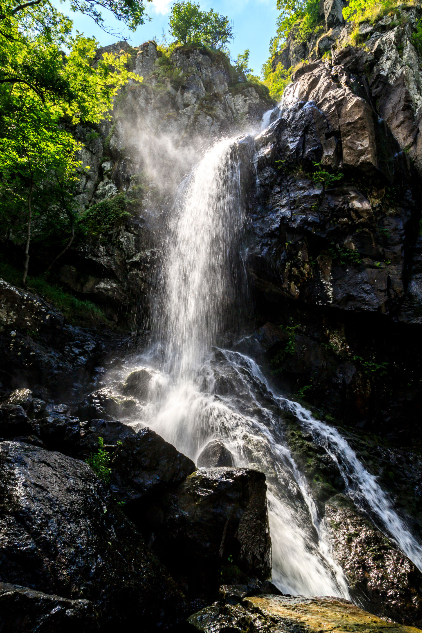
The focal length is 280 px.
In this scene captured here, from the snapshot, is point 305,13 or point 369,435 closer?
point 369,435

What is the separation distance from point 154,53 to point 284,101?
14390 mm

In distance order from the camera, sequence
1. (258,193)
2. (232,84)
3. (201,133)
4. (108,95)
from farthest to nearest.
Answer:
(232,84) > (201,133) > (258,193) > (108,95)

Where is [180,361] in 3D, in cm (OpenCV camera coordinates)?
(-121, 181, 1105)

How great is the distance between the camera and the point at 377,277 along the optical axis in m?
9.53

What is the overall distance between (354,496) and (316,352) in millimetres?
4979

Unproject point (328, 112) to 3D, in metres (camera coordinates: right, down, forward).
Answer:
(4.93, -8.55, 11.60)

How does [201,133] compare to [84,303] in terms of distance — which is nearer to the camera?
[84,303]

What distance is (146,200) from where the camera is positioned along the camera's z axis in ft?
49.1

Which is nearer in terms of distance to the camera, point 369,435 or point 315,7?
point 369,435

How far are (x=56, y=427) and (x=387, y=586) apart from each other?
570cm

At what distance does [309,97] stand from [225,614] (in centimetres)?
1769

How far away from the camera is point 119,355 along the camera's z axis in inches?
409

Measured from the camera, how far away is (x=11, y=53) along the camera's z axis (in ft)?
29.8

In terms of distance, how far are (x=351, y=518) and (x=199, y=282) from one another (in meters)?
9.77

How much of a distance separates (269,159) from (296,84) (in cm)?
603

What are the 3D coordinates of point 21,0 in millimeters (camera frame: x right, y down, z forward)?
(-5845, -9745, 8508)

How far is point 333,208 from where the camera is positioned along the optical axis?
416 inches

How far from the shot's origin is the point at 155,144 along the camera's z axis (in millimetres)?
18172

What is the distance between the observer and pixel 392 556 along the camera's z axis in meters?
4.51

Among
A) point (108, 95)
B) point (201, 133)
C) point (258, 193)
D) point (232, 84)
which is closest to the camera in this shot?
point (108, 95)

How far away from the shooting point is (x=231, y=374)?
988 cm

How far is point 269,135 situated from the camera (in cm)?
1332
